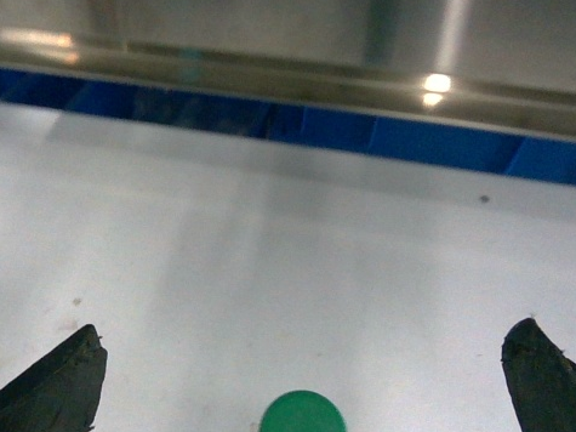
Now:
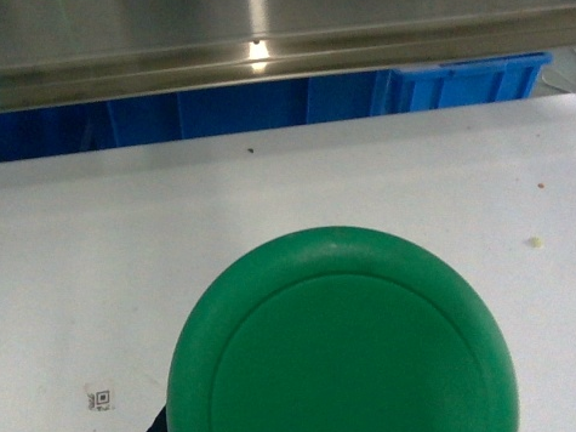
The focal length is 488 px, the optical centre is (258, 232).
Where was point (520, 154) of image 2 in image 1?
out of view
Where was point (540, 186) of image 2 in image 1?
out of view
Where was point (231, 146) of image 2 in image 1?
[464, 187]
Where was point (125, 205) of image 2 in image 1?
[331, 224]
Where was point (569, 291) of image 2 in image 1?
out of view
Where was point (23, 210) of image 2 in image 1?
[224, 195]
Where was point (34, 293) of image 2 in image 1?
[219, 296]
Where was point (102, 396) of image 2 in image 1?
out of view
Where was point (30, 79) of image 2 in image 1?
[284, 69]
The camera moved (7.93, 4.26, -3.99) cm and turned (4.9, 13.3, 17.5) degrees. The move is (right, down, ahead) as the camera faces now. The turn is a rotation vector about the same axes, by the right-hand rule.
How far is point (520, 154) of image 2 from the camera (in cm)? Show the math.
Same point in image 1: out of view, so can't triangulate
Depth ≈ 41.8 cm
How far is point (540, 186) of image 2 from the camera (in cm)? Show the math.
Same point in image 1: out of view, so can't triangulate
Depth ≈ 39.5 cm
